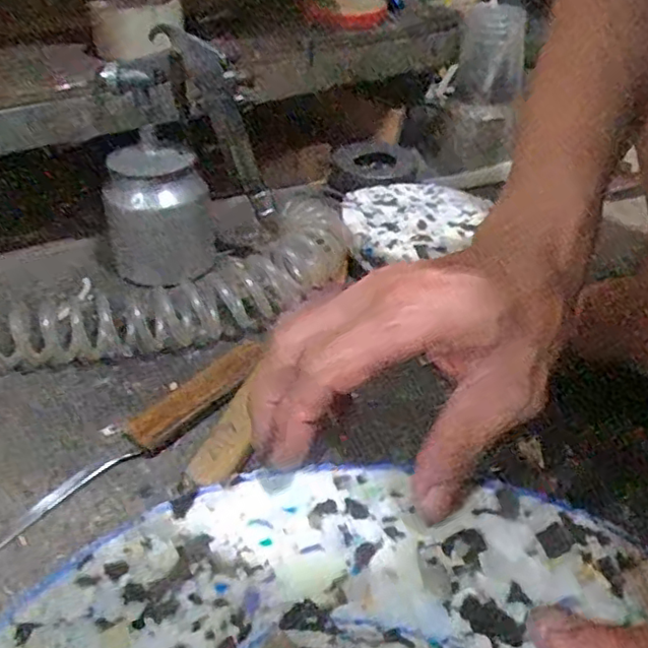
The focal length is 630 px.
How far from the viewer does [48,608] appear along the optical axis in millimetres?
217

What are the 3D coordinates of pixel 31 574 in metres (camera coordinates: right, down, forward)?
(-0.182, 0.156, 0.392)

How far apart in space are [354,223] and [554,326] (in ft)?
1.332

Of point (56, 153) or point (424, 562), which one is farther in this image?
point (56, 153)

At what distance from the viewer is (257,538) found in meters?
0.241

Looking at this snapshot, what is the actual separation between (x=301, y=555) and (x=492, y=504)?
0.079m

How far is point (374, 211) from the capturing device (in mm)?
658

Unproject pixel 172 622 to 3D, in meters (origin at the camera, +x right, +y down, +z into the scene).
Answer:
(-0.052, 0.102, 0.215)

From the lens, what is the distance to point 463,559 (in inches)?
9.18

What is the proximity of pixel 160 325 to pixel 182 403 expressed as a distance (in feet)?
0.339

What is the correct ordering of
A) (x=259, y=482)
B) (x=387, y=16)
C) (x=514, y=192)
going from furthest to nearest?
(x=387, y=16)
(x=514, y=192)
(x=259, y=482)

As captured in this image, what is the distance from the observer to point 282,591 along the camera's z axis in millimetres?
224

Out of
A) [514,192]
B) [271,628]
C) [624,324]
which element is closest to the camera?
[271,628]

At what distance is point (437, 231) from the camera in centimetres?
62.8

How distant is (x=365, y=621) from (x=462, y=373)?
0.096 metres

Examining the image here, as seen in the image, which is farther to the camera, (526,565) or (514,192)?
(514,192)

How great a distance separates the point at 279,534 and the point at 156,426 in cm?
25.2

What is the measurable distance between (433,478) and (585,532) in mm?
64

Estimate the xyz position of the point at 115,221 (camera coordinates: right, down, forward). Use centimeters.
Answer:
(-20.4, -10.0, 61.4)

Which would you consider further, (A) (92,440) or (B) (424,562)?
(A) (92,440)

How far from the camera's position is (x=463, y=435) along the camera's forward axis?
0.237 m

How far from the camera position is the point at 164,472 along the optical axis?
453 millimetres

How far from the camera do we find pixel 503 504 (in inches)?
9.94
